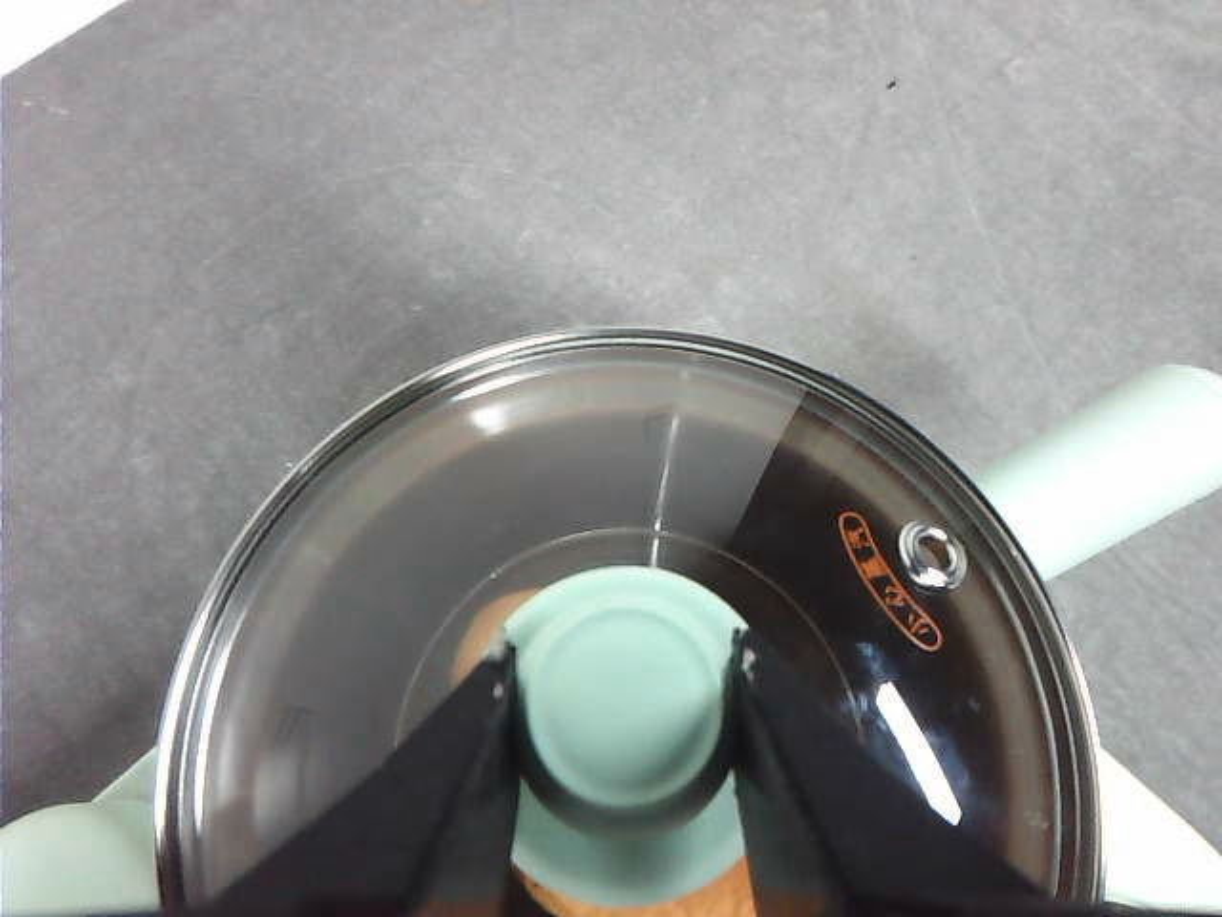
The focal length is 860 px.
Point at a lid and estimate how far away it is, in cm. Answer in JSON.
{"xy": [718, 467], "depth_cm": 17.7}
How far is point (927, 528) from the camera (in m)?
0.160
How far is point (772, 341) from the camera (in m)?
0.341
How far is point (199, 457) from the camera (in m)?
0.325
